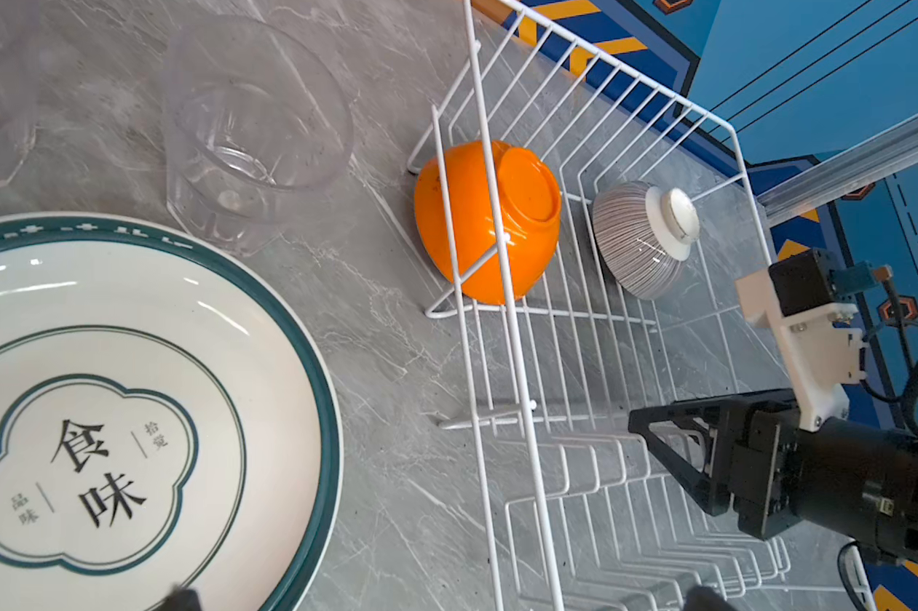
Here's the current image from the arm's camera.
Question: Planning a pinch grasp on the white ribbed bowl: how wide is it, in centimeters? Reply in plain English.
Answer: roughly 9.5 cm

Question: The white ribbed bowl and the teal-rimmed plate: which one is nearer to the camera? Reply in plain English.
Answer: The teal-rimmed plate is nearer the lens.

Question: What's the 3D distance the white ribbed bowl at (646, 238) to the teal-rimmed plate at (28, 452), in centimeters? Reply in plain English.
Answer: Somewhere around 44.4 cm.

